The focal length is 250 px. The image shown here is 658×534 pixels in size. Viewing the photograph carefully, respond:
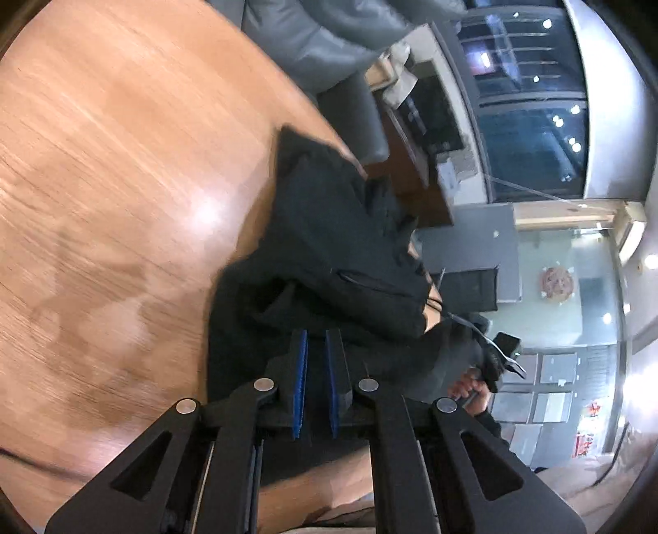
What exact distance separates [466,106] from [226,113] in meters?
1.75

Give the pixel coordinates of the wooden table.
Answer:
[115, 173]

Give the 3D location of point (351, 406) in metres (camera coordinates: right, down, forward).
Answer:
(0.009, 0.039, 0.067)

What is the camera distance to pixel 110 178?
0.14m

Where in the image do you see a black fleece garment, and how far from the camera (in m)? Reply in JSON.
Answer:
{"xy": [329, 230], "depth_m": 0.311}

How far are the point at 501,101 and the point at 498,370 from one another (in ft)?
5.96

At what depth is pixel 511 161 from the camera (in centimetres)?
146.7

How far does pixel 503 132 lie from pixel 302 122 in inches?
74.38

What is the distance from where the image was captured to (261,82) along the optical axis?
0.26 meters

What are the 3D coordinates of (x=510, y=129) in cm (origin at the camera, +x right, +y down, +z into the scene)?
(140.6, -105.5, 125.5)

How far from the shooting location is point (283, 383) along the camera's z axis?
0.249 ft

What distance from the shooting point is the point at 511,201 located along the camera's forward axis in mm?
1767

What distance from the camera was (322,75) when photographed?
2.356 ft

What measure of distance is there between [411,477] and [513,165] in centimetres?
230.8

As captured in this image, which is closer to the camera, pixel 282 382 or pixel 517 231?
pixel 282 382

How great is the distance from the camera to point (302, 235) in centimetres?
27.1

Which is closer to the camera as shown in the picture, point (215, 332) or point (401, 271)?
point (215, 332)

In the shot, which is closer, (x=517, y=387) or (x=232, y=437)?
(x=232, y=437)

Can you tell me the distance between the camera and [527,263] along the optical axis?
1582 millimetres
